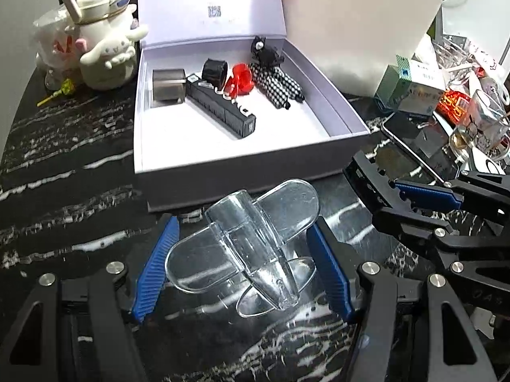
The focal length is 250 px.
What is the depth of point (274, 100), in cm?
32.4
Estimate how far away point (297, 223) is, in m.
0.110
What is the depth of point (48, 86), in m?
0.316
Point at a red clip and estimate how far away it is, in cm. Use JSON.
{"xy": [240, 84], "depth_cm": 32.3}
